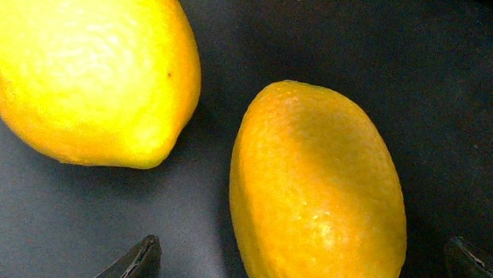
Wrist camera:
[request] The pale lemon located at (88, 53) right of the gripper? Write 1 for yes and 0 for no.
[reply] 0
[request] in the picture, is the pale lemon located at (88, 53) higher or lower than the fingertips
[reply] In the picture, the pale lemon located at (88, 53) appears higher than the fingertips.
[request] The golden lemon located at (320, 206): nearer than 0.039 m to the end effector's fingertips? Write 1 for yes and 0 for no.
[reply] 1
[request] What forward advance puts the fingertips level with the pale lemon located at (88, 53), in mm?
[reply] Along the gripper's pointing direction, the pale lemon located at (88, 53) lies ahead of the fingertips by 14 mm.
